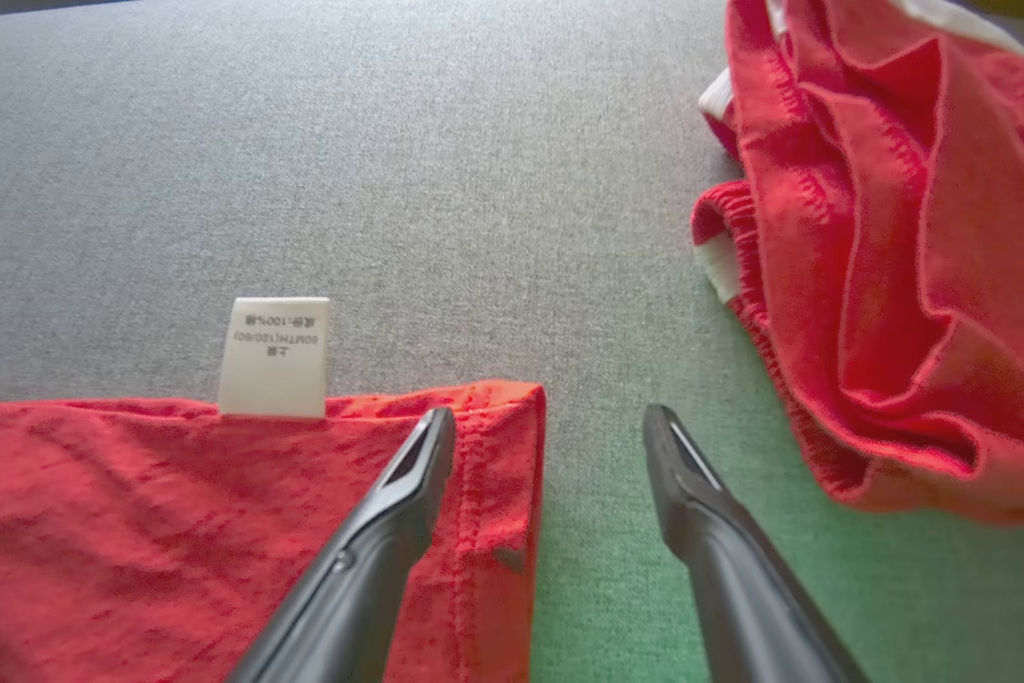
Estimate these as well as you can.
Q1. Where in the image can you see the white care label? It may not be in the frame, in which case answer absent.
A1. (275, 355)

